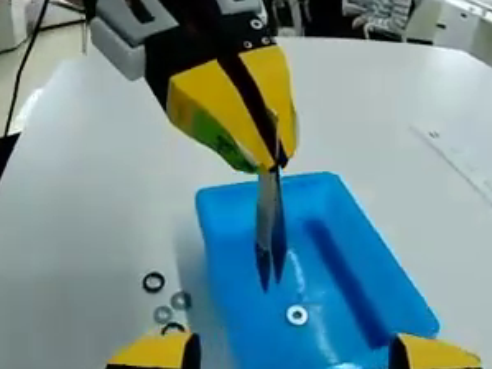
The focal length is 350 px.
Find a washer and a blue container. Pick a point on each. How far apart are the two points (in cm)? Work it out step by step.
Washer: at (298, 315), depth ~ 24.5 cm
Blue container: at (359, 298), depth ~ 25.7 cm
Gap in the image plane ~ 4.8 cm
Depth gap = 25.7 - 24.5 = 1.2 cm
Total distance = sqrt(gap in the image plane**2 + depth gap**2) = sqrt(4.8**2 + 1.2**2) = 4.9 cm
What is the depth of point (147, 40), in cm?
11.8
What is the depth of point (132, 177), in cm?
34.3
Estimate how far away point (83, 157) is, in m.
0.358
